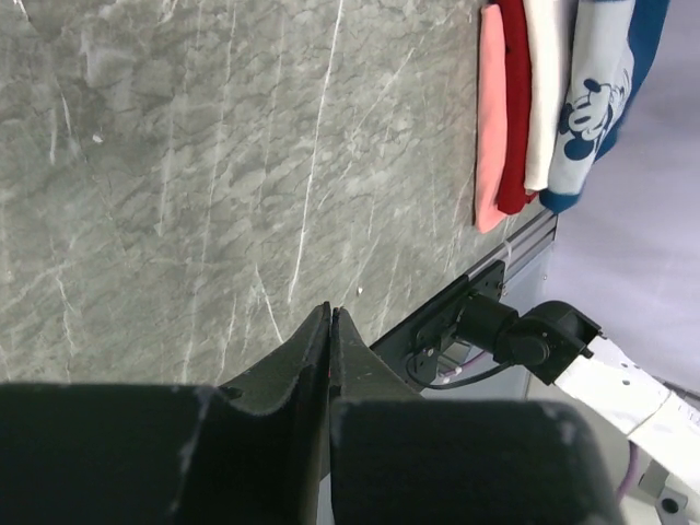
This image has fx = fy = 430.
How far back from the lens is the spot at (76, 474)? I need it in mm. The camera sees the spot at (76, 474) at a depth of 30 mm.
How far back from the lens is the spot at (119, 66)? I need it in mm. The camera sees the spot at (119, 66) at a depth of 202 mm.
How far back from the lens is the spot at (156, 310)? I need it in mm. The camera sees the spot at (156, 310) at a depth of 258 mm.
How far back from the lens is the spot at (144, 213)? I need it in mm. The camera sees the spot at (144, 213) at a depth of 234 mm.
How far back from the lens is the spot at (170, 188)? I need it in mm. The camera sees the spot at (170, 188) at a depth of 239 mm.
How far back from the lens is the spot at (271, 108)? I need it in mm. The camera sees the spot at (271, 108) at a depth of 268 mm.
